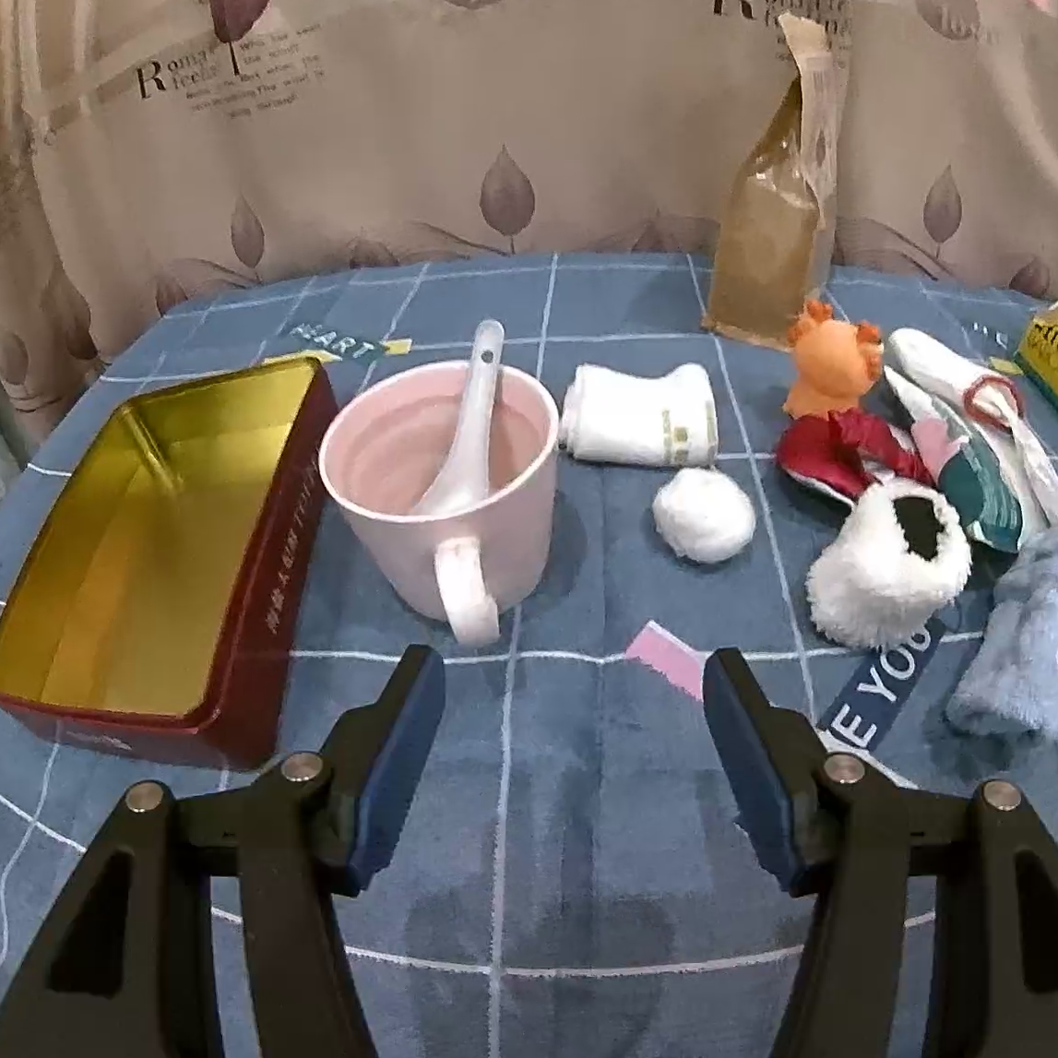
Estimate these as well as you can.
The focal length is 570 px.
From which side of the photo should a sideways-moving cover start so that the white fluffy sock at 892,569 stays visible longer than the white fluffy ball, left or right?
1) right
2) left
2
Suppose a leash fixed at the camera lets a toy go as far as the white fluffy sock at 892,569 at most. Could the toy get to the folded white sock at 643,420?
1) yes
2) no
2
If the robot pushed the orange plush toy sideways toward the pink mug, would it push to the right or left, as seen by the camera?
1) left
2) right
1
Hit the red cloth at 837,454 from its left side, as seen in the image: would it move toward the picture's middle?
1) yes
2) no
2
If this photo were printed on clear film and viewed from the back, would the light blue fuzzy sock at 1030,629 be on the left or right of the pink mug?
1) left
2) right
1
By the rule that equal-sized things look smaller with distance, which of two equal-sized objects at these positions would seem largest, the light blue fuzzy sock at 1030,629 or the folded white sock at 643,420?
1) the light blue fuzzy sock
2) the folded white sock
1
